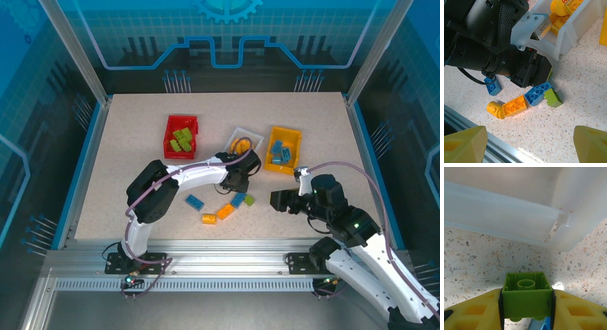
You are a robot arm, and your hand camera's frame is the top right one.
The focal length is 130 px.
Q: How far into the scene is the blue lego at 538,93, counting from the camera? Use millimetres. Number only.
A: 296
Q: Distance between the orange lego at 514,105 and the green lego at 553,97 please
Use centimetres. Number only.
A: 10.7
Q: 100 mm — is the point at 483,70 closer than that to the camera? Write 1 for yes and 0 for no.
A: 0
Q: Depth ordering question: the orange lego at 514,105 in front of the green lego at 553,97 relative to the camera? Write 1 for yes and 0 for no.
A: 0
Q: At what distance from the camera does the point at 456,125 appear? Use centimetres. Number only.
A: 44.9
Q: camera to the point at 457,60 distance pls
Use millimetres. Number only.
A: 156
